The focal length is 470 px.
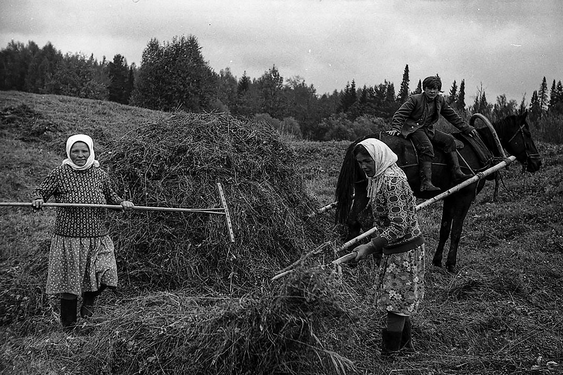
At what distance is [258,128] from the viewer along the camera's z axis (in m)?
6.46

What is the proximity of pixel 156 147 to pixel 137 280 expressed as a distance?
1.66 metres

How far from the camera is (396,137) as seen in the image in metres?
6.51

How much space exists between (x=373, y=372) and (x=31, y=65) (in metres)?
33.1

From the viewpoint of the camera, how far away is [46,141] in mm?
14305

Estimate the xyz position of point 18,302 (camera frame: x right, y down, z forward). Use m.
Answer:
(-2.61, 1.14, 4.68)

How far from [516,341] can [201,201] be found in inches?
135

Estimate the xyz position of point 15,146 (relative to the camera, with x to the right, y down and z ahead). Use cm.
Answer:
(-746, -116, 1321)

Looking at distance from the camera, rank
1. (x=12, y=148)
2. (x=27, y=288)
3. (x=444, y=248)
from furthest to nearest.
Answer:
1. (x=12, y=148)
2. (x=444, y=248)
3. (x=27, y=288)

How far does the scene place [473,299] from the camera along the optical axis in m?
5.14

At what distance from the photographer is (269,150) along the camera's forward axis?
6238mm

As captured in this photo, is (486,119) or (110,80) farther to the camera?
(110,80)

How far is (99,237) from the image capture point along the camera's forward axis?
4211mm

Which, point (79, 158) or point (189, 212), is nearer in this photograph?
point (79, 158)

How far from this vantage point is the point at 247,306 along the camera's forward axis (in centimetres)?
304

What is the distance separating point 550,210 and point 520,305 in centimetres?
456

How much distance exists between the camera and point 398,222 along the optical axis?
3.43 m

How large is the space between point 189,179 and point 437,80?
357cm

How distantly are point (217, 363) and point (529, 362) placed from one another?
244 cm

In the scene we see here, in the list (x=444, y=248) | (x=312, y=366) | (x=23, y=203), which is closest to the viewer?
(x=312, y=366)

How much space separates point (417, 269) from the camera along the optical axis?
356 centimetres

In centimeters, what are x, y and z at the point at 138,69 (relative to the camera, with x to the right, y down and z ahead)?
(-1601, -1315, 5281)

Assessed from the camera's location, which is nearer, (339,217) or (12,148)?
(339,217)
